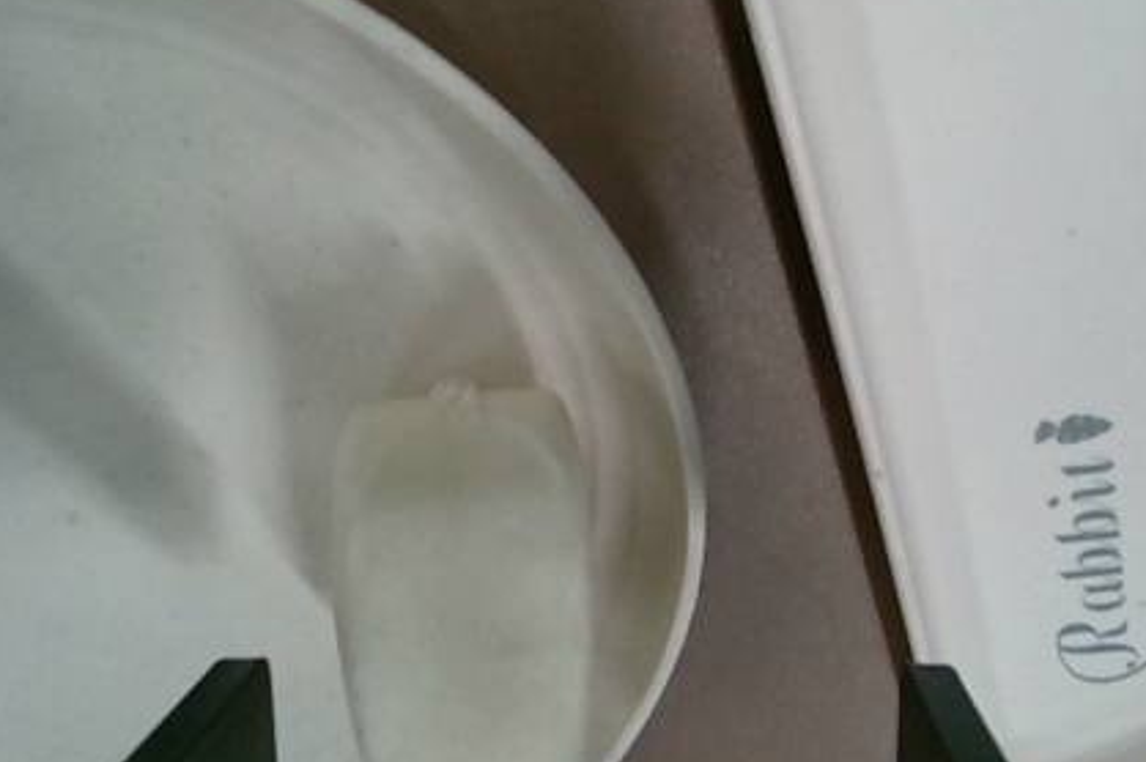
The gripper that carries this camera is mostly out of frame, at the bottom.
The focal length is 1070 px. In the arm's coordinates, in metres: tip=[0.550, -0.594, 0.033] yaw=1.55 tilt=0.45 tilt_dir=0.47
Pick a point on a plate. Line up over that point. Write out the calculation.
Plate: at (94, 259)
Going straight down, the gripper lands at: (584, 718)
Error right in the image ≈ -0.062 m
Error up in the image ≈ 0.070 m
Image right, in the arm's axes = (cos(yaw), sin(yaw)) = (cos(1.55), sin(1.55)) = (0.021, 1.000)
Image up, in the arm's axes = (-sin(yaw), cos(yaw)) = (-1.000, 0.021)
Move = error right · image right + error up · image up = -0.062 · (0.021, 1.000) + 0.070 · (-1.000, 0.021) = (-0.071, -0.061) m
Target = tip + move = (0.550, -0.594) + (-0.071, -0.061) = (0.479, -0.655) m
Distance to move = √((-0.071)² + (-0.061)²) = 0.094 m
Lined up already (within 0.02 m)? 0.094 ≥ 0.02, so no
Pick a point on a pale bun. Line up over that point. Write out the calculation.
Pale bun: at (467, 601)
Going straight down, the gripper lands at: (584, 718)
Error right in the image ≈ -0.015 m
Error up in the image ≈ 0.024 m
Image right, in the arm's axes = (cos(yaw), sin(yaw)) = (cos(1.55), sin(1.55)) = (0.021, 1.000)
Image up, in the arm's axes = (-sin(yaw), cos(yaw)) = (-1.000, 0.021)
Move = error right · image right + error up · image up = -0.015 · (0.021, 1.000) + 0.024 · (-1.000, 0.021) = (-0.024, -0.014) m
Target = tip + move = (0.550, -0.594) + (-0.024, -0.014) = (0.526, -0.608) m
Distance to move = √((-0.024)² + (-0.014)²) = 0.028 m
Lined up already (within 0.02 m)? 0.028 ≥ 0.02, so no
